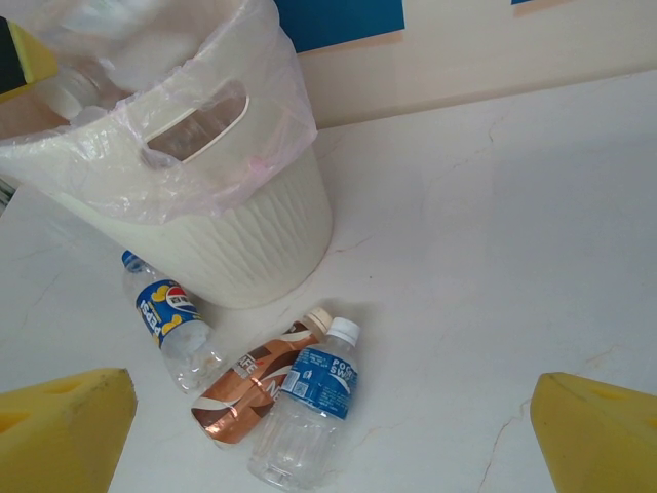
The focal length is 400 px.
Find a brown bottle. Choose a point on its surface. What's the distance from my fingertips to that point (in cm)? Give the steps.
Where the fingertips would meet: at (332, 390), depth ≈ 9.4 cm
Brown bottle: at (242, 395), depth ≈ 37.7 cm
Forward = object depth − fingertip depth = 37.7 − 9.4 = 28.3 cm
Right of the fingertips ≈ -8.0 cm
Down from the fingertips ≈ 10.7 cm
Distance = √(forward² + right² + down²) = √(28.3² + (-8.0)² + 10.7²) = 31.3 cm
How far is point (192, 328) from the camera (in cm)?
44.3
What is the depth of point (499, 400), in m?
0.370
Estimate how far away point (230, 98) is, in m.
0.273
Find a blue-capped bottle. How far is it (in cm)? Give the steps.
Pixel: (179, 331)
Edge pixels: (149, 329), (192, 305)
Size in the image = √((192 − 149)² + (329 − 305)²) = 49 px
Actual size ≈ 5.2 cm
Distance = focal length × actual size / size in the image = 400 × 5.2 / 49 = 42.4 cm
